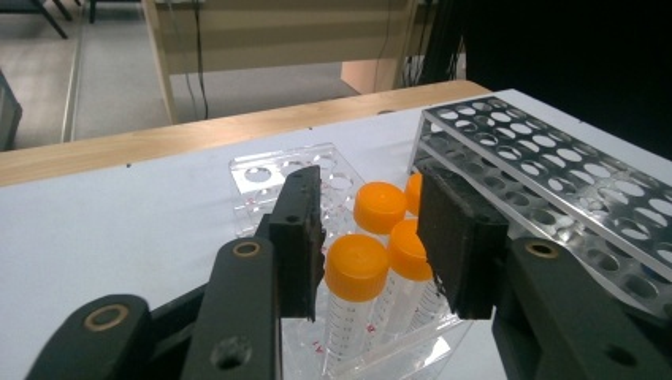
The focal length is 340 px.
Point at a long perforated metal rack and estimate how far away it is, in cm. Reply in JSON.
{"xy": [574, 198], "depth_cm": 22.9}
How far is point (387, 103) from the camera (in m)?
0.537
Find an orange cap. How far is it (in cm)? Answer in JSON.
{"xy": [357, 265], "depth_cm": 11.4}
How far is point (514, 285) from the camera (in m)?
0.064
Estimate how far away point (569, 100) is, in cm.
110.1
